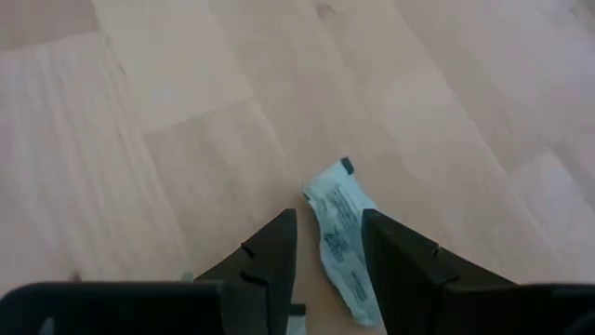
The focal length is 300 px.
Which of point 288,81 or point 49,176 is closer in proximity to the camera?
point 49,176

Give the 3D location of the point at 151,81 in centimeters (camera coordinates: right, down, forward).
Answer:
(-5.9, -3.6, 11.9)

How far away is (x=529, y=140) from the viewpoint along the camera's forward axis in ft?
0.489

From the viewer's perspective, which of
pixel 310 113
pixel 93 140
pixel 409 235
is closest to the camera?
pixel 409 235

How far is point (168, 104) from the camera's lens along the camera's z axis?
0.118 m

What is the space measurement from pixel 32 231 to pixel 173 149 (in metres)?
0.050

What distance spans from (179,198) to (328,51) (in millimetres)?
93

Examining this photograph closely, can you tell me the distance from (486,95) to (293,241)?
13.1cm

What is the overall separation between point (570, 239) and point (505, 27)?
120mm

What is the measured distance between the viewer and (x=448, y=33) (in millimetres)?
161

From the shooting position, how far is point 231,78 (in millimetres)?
127

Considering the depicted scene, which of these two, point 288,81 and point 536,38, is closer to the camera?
point 288,81

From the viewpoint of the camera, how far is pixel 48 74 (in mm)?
112

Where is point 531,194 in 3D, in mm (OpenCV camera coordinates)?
(108, 11, 139)

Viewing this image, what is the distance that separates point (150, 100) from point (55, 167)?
0.130 feet

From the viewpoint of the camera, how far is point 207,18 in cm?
13.4

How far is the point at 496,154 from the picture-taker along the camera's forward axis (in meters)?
0.142

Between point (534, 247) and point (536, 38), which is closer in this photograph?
point (534, 247)

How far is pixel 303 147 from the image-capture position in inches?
4.86

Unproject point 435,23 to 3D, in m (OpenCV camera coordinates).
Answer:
(0.074, -0.080, 0.162)

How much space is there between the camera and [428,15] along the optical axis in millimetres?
163

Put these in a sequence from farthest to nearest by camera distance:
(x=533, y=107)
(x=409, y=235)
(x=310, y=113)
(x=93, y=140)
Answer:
(x=533, y=107), (x=310, y=113), (x=93, y=140), (x=409, y=235)
